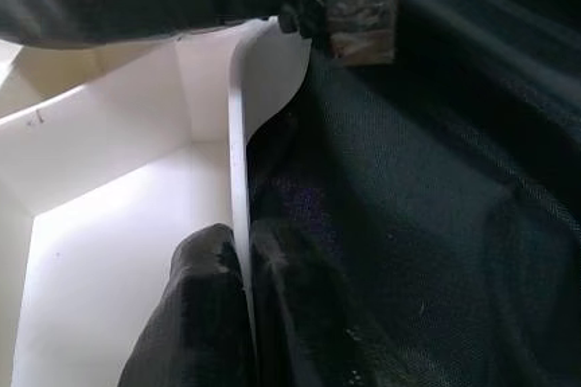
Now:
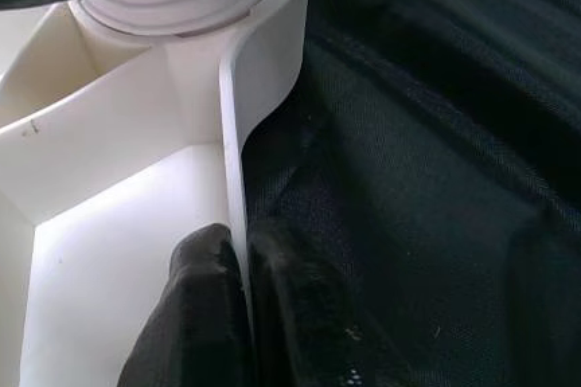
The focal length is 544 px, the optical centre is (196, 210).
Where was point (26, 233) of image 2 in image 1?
[24, 224]
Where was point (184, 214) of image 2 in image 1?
[178, 204]
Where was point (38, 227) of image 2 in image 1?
[36, 219]
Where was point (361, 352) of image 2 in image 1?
on the gripper
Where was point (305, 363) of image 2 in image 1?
on the gripper
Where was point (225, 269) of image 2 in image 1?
on the gripper
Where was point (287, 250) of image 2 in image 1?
on the gripper
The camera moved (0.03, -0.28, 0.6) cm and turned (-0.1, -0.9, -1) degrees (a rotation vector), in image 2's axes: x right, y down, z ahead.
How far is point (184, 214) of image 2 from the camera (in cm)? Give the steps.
In image 1: (178, 204)
Lens distortion: small
Without the rotation = (178, 204) rotated by (0.1, 0.9, 1) degrees = (187, 203)
Disparity in y = 203 − 214 = -11 px
Pixels from centre = 203 − 210 = -7 px
Depth = (focal length × move down − pixels from centre × move ahead) ÷ disparity = (544 × (-0.28) − (-7) × 0.6) ÷ (-11) = (-152.32 − (-4.2)) ÷ (-11) = -148.12 ÷ (-11) = 13.5 cm
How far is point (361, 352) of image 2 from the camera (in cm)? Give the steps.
In image 1: it moves with the camera, so can't triangulate
Depth ≈ 6.0 cm
